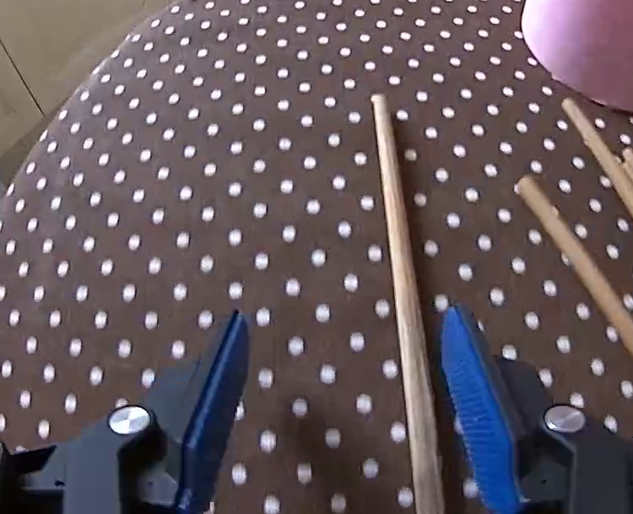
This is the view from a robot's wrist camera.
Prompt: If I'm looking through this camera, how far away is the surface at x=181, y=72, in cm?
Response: 18.9 cm

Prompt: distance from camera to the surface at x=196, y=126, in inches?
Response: 6.9 in

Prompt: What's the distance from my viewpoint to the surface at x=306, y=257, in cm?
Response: 14.9 cm

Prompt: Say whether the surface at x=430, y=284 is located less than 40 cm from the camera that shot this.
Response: Yes

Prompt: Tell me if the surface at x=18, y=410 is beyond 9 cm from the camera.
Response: Yes

